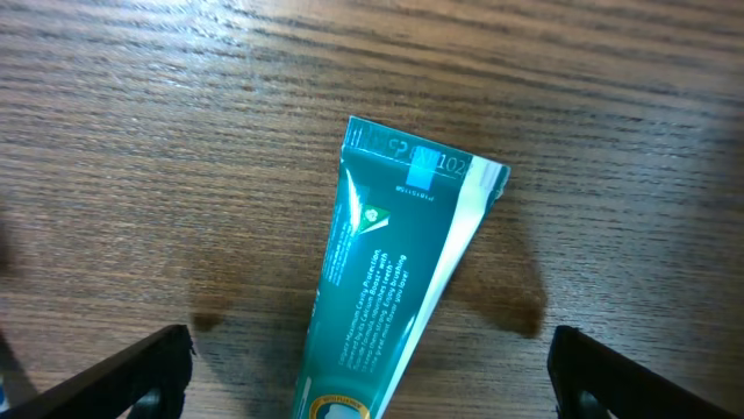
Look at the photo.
How far must I translate sideways so my jaws align with the toothpaste tube? In centimeters, please.
Answer: Right by 0.4 centimeters
What distance is the toothpaste tube from the camera at?
A: 15.7 centimeters B: 4.0 centimeters C: 7.9 centimeters
Answer: C
